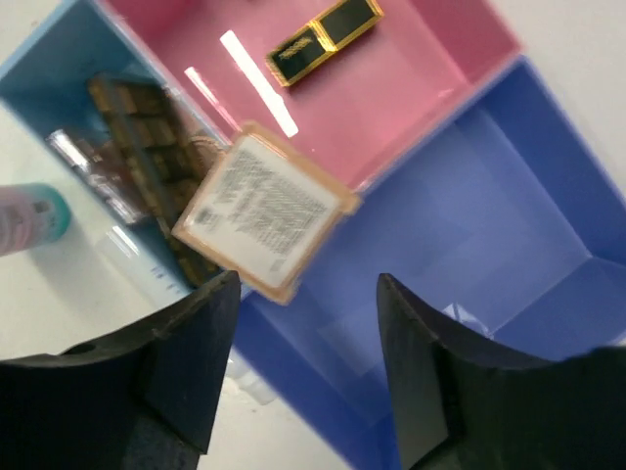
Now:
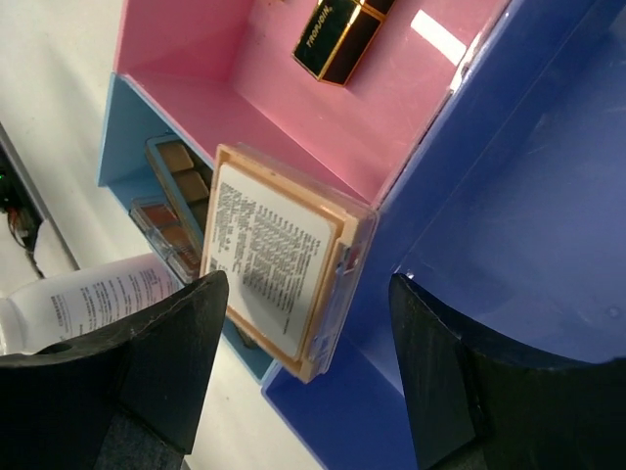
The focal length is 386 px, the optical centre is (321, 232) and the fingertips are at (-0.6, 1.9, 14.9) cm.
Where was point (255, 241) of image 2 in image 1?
[264, 200]
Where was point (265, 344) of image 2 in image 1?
[245, 276]
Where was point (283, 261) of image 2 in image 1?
[288, 218]
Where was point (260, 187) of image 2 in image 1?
[283, 162]
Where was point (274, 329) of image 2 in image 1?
[262, 266]
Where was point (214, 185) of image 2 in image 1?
[226, 148]
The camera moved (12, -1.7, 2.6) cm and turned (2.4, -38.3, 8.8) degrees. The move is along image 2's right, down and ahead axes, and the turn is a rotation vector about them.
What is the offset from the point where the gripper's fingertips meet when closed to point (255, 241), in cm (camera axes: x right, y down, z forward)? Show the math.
In image 1: (264, 200)
Lens distortion: small
Corrected for the turn = (264, 200) rotated by (-2.4, 38.3, -8.8) degrees = (538, 202)
Parallax in x = 538 - 255 = 283 px
Pixels from centre = 538 - 321 = 217 px
Depth = (focal length · move right - pixels from centre · move ahead) / parallax = (386 · 12 - 217 · 2.6) / 283 = (4632 - 564.2) / 283 = 4067.8 / 283 = 14.4 cm
Right of the camera = (x - centre x) · depth / focal length = (255 - 321) · 14.4 / 386 = -2.5 cm
Down from the camera = (y - centre y) · depth / focal length = (241 - 232) · 14.4 / 386 = 0.3 cm
Offset = (right, down, depth) - fingertips = (-2.5, 0.3, 14.4) - (-0.6, 1.9, 14.9) = (-1.9, -1.6, -0.5) cm
Between the fingers? maybe
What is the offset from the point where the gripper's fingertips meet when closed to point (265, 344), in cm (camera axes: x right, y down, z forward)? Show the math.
In image 1: (245, 276)
Lens distortion: small
Corrected for the turn = (245, 276) rotated by (-2.4, 38.3, -8.8) degrees = (529, 289)
Parallax in x = 529 - 265 = 264 px
Pixels from centre = 529 - 321 = 208 px
Depth = (focal length · move right - pixels from centre · move ahead) / parallax = (386 · 12 - 208 · 2.6) / 264 = (4632 - 540.8) / 264 = 4091.2 / 264 = 15.5 cm
Right of the camera = (x - centre x) · depth / focal length = (265 - 321) · 15.5 / 386 = -2.2 cm
Down from the camera = (y - centre y) · depth / focal length = (344 - 232) · 15.5 / 386 = 4.5 cm
Offset = (right, down, depth) - fingertips = (-2.2, 4.5, 15.5) - (-0.6, 1.9, 14.9) = (-1.6, 2.6, 0.6) cm
Between the fingers? no
